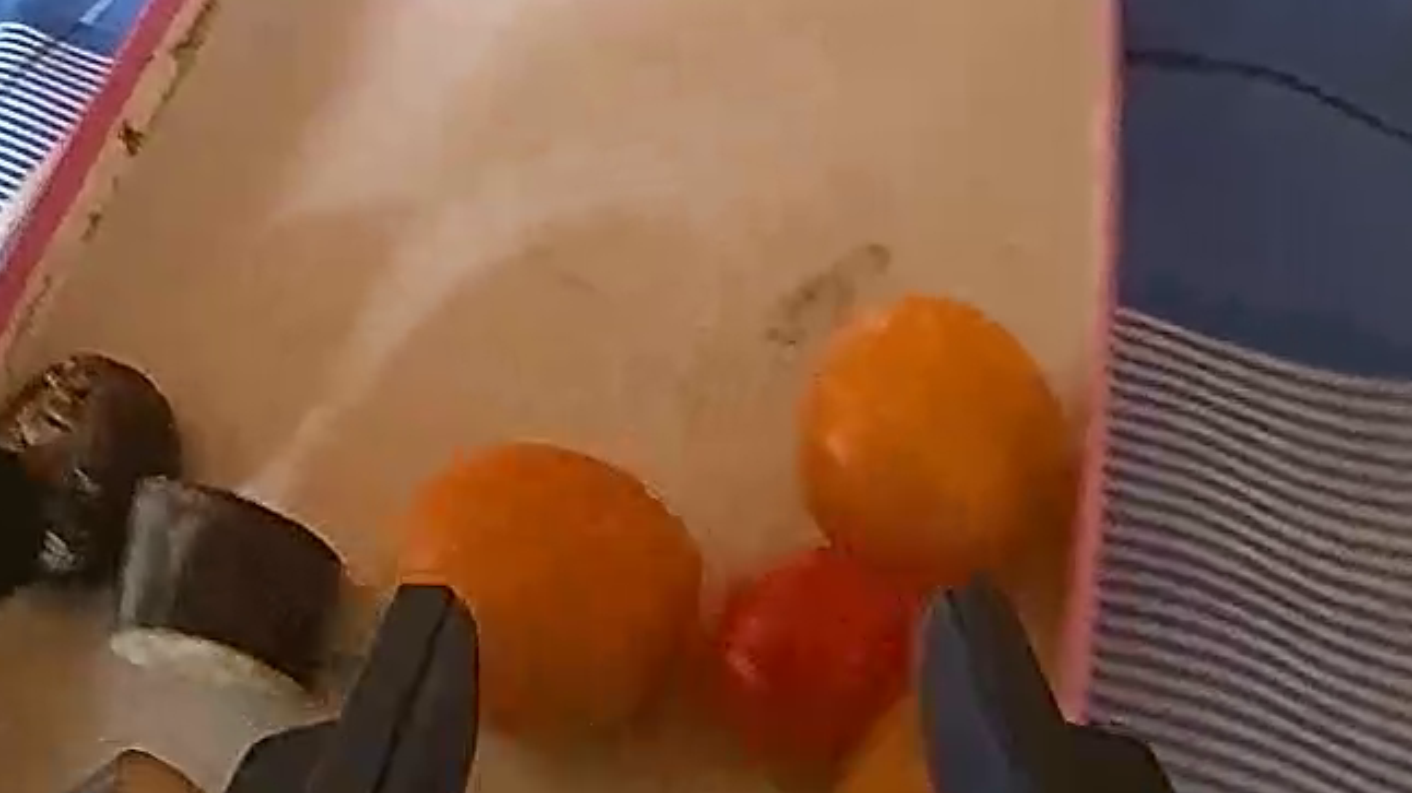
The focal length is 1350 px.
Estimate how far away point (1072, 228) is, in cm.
20.5
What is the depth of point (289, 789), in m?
0.087
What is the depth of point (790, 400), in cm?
20.1
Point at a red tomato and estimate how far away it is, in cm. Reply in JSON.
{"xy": [814, 652], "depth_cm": 15.1}
